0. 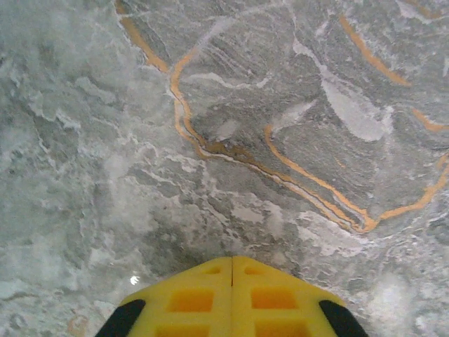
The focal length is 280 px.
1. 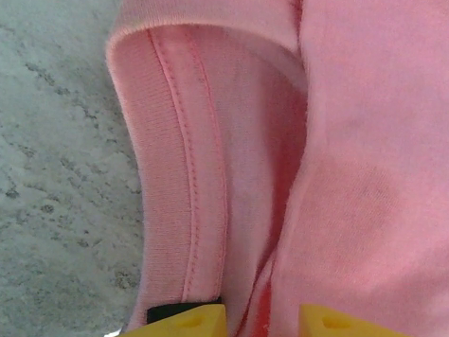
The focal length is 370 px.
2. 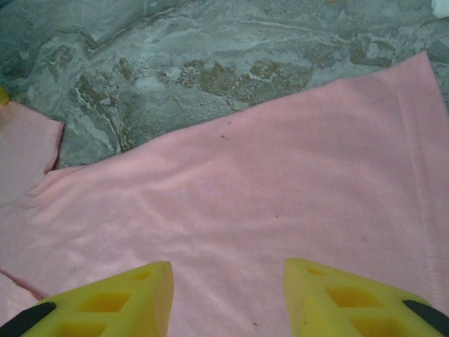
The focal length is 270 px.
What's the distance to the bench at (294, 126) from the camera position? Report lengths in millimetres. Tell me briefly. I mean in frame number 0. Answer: I'd say 90 mm.
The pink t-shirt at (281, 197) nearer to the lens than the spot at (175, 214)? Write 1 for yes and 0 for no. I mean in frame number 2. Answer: 1
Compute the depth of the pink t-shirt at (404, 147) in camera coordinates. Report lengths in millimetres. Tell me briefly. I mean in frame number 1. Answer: About 101 mm.
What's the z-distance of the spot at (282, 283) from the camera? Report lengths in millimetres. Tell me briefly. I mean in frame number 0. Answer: About 71 mm.
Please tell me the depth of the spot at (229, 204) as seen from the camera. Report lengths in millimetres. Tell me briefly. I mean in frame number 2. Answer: The spot at (229, 204) sits about 215 mm away.
